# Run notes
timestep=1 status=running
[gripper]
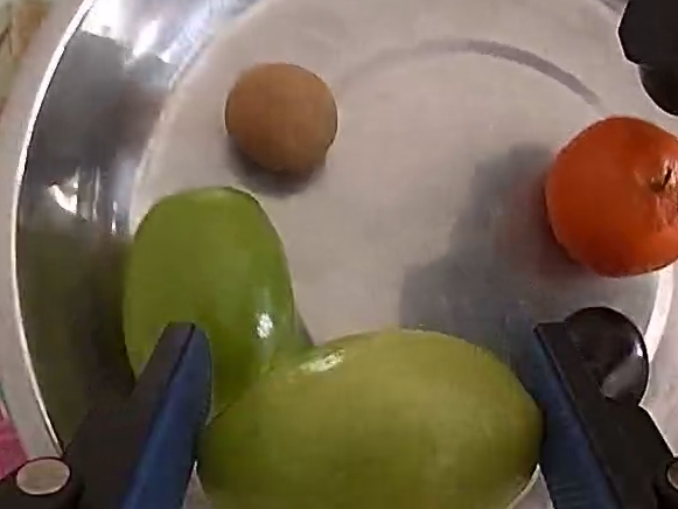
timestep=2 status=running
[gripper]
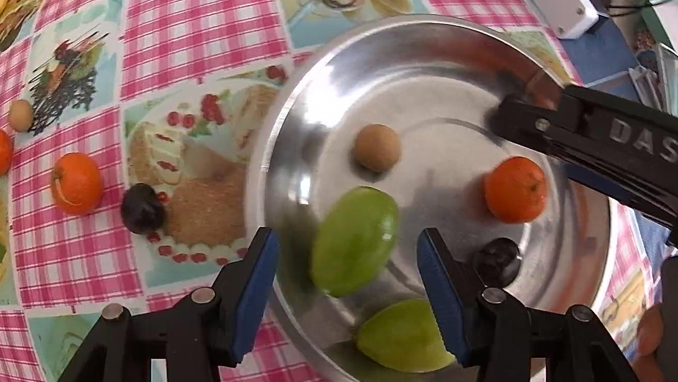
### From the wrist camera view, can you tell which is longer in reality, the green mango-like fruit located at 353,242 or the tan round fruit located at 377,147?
green mango-like fruit

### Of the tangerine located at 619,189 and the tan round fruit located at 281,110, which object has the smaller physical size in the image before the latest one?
tan round fruit

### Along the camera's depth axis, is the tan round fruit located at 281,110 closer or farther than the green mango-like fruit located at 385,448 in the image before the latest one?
farther

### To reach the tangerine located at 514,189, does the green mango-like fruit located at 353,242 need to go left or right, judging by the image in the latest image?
right

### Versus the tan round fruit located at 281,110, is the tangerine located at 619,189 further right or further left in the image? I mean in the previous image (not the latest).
right

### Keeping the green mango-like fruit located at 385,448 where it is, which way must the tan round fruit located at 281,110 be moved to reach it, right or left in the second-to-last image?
right

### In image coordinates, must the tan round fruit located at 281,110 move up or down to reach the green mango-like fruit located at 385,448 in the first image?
down

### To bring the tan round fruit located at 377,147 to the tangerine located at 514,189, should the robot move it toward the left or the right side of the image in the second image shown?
right

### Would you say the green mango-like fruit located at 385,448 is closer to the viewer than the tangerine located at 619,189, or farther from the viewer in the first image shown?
closer

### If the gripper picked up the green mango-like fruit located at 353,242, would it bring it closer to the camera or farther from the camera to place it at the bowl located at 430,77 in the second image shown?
farther

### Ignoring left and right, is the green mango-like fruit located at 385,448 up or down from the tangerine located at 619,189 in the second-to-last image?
down

